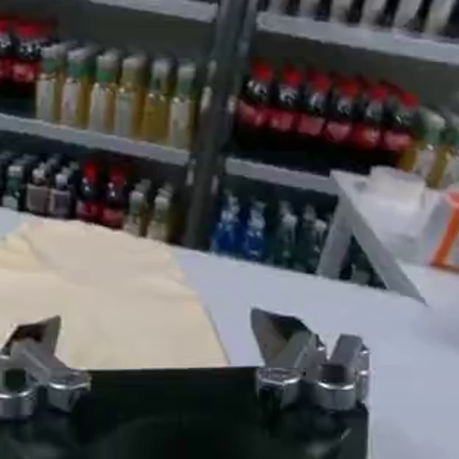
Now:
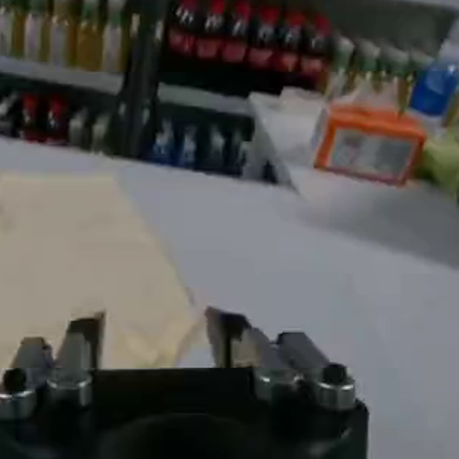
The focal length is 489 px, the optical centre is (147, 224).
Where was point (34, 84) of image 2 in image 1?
[97, 154]
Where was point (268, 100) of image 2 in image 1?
[355, 180]
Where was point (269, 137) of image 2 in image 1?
[365, 224]
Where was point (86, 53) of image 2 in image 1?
[152, 124]
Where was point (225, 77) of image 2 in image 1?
[302, 151]
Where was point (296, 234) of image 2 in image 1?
[442, 366]
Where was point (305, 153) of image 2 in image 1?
[416, 247]
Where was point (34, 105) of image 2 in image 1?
[95, 175]
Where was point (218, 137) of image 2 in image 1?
[290, 214]
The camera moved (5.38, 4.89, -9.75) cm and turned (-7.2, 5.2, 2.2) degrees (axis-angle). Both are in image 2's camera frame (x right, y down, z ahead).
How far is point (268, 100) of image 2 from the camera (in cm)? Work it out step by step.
Same point in image 1: (355, 180)
Lens distortion: small
Without the rotation = (355, 180) rotated by (7.2, -5.2, -2.2) degrees = (305, 112)
Parallax in x = 305 - 268 = 37 px
Pixels from centre = 305 - 147 = 158 px
Depth = (focal length * move right - pixels from centre * move ahead) / parallax = (489 * 5.38 - 158 * (-9.75)) / 37 = (2630.82 - (-1540.5)) / 37 = 4171.32 / 37 = 112.7 cm
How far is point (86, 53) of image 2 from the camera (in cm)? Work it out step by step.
Same point in image 1: (152, 124)
Lens distortion: small
Without the rotation = (152, 124) rotated by (7.2, -5.2, -2.2) degrees = (102, 58)
Parallax in x = 102 - 86 = 16 px
Pixels from centre = 102 - 147 = -45 px
Depth = (focal length * move right - pixels from centre * move ahead) / parallax = (489 * 5.38 - (-45) * (-9.75)) / 16 = (2630.82 - 438.75) / 16 = 2192.07 / 16 = 137.0 cm
